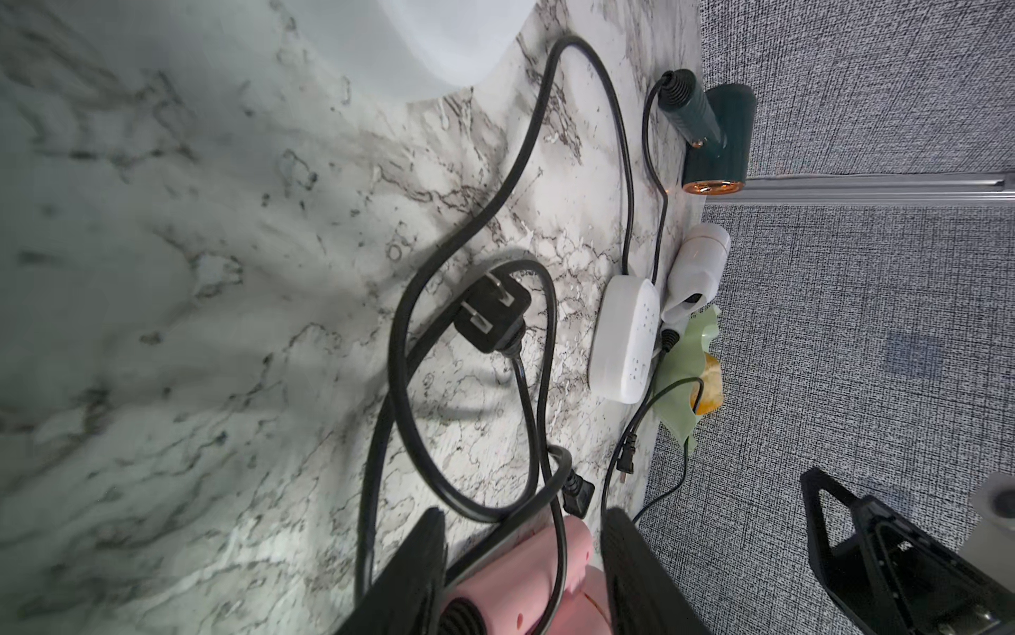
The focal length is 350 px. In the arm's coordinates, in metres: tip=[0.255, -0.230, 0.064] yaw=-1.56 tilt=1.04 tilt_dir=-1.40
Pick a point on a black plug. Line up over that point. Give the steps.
Black plug: pixel (495, 305)
Where the gripper would land: (386, 455)
Error right in the picture ≈ 0.039 m
Error up in the picture ≈ 0.043 m
Picture right, in the arm's axes = (cos(yaw), sin(yaw)) = (cos(-1.56), sin(-1.56)) = (0.011, -1.000)
Picture up, in the arm's axes = (-sin(yaw), cos(yaw)) = (1.000, 0.011)
Move = error right · picture right + error up · picture up = 0.039 · (0.011, -1.000) + 0.043 · (1.000, 0.011) = (0.043, -0.039) m
Goal = tip + move = (0.255, -0.230) + (0.043, -0.039) = (0.298, -0.269) m
Distance to move = √(0.043² + (-0.039)²) = 0.058 m
Lined up already (within 0.02 m)? 0.058 ≥ 0.02, so no
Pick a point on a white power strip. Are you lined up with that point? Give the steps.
White power strip: pixel (629, 311)
Where the gripper would land: (386, 455)
Error right in the picture ≈ 0.194 m
Error up in the picture ≈ 0.001 m
Picture right, in the arm's axes = (cos(yaw), sin(yaw)) = (cos(-1.56), sin(-1.56)) = (0.011, -1.000)
Picture up, in the arm's axes = (-sin(yaw), cos(yaw)) = (1.000, 0.011)
Move = error right · picture right + error up · picture up = 0.194 · (0.011, -1.000) + 0.001 · (1.000, 0.011) = (0.003, -0.194) m
Goal = tip + move = (0.255, -0.230) + (0.003, -0.194) = (0.258, -0.424) m
Distance to move = √(0.003² + (-0.194)²) = 0.194 m
Lined up (within 0.02 m)? 0.194 ≥ 0.02, so no
